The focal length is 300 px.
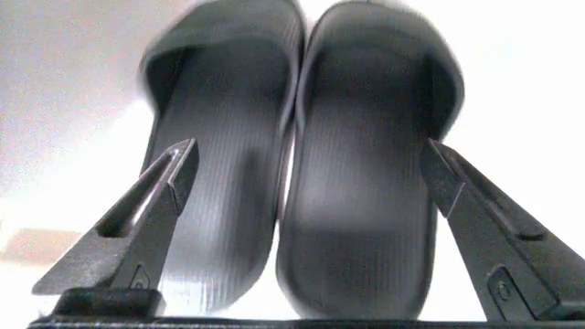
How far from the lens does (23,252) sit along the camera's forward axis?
0.193 metres

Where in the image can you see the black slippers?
[302,183]

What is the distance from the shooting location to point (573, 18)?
0.219 meters
